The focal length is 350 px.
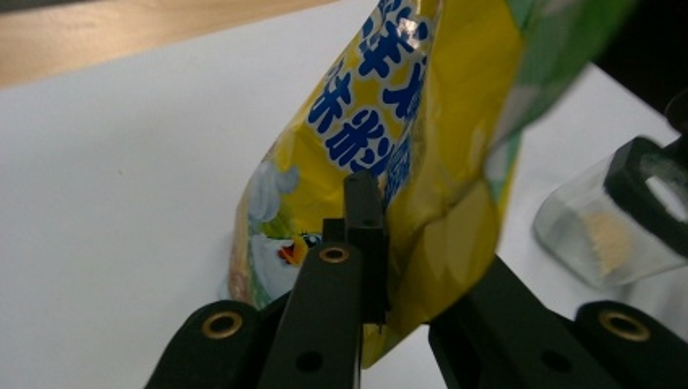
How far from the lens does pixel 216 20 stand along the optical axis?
31.7 centimetres

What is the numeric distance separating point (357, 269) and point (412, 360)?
0.16 metres

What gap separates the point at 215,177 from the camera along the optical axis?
0.22 meters

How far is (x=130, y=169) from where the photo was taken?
0.20 m

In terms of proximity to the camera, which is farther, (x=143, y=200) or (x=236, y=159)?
(x=236, y=159)

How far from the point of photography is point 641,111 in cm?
44.9

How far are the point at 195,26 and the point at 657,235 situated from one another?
0.37m

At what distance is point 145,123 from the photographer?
0.22 meters

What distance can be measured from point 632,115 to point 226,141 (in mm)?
488

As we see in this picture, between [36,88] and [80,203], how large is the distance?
0.09m

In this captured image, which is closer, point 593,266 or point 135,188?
point 135,188

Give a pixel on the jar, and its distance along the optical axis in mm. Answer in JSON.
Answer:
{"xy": [597, 239], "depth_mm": 241}

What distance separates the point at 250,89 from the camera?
0.26 metres

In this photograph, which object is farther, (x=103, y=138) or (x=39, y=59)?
(x=39, y=59)

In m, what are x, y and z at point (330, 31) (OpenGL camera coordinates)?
(-0.011, 0.154, -0.332)

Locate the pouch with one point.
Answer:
[421,122]

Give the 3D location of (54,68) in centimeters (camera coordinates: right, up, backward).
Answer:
(-19.2, 8.3, -23.2)

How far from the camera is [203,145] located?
0.23 m

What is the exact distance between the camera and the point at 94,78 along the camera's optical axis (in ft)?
0.75
